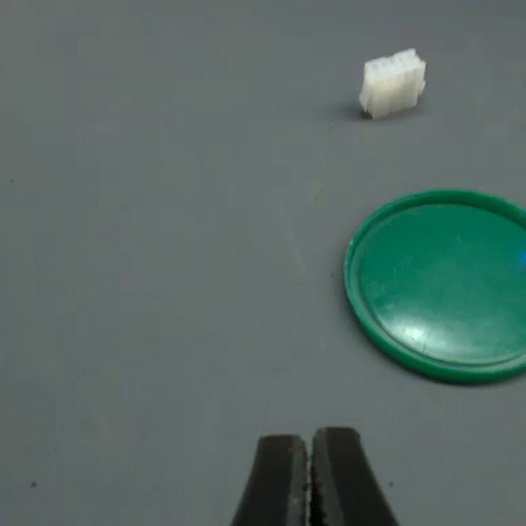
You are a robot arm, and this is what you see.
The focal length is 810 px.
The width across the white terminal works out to 3 cm.
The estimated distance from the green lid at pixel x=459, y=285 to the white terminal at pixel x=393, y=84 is 10 cm.
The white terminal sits 36 cm from the camera.
